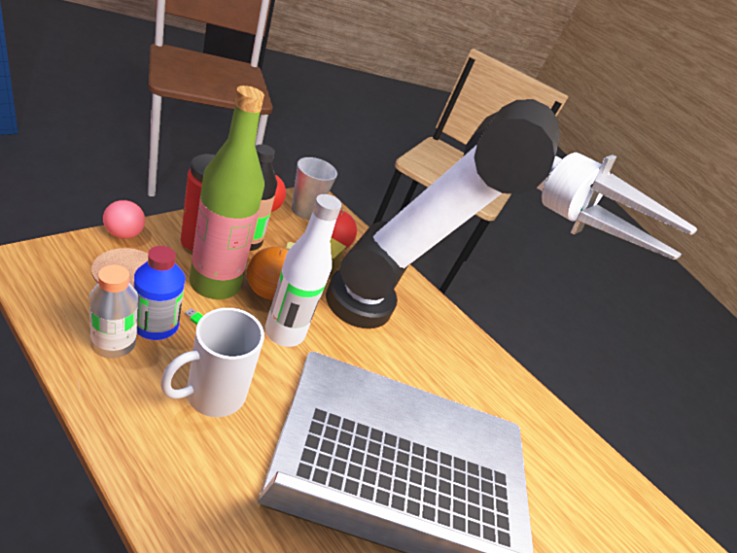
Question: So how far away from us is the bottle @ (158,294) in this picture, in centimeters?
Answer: Around 57 cm

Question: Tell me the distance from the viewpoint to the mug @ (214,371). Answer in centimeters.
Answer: Around 52 cm

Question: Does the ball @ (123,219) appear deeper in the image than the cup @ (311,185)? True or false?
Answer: False

